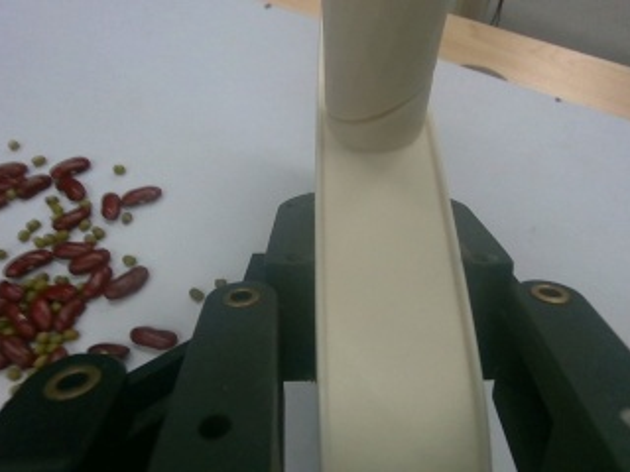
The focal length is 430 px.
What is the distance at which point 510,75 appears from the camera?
0.965 ft

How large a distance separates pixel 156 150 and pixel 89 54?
0.099m

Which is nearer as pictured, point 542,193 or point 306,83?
point 542,193

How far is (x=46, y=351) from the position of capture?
0.154 meters

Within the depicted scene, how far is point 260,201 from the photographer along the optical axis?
198 millimetres

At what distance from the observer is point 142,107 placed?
235 mm

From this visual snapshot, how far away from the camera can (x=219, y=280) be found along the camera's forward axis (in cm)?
17.3

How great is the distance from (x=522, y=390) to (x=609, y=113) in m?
0.278

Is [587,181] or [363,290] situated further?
[587,181]

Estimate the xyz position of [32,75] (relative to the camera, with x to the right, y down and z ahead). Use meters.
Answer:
(-0.159, -0.090, 0.248)

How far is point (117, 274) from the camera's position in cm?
17.4

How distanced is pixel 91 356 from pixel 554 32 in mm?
1949

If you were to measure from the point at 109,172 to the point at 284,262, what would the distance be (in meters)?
0.159

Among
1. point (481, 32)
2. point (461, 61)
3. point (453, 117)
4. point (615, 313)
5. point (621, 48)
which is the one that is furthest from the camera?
point (621, 48)

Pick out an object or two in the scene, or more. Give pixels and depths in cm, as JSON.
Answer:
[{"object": "brush handle", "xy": [394, 256], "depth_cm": 7.8}]

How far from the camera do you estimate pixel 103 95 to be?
240 mm

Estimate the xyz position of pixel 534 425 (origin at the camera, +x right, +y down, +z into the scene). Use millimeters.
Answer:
(34, 29, 64)

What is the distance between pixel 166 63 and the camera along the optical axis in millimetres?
259
